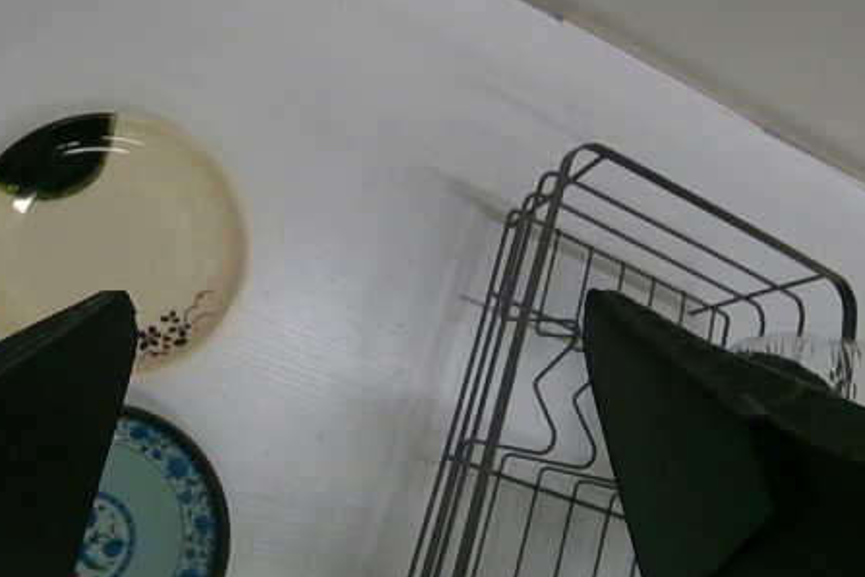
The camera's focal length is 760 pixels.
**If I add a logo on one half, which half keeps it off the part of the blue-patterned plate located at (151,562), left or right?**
right

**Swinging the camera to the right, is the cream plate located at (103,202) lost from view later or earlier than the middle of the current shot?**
earlier

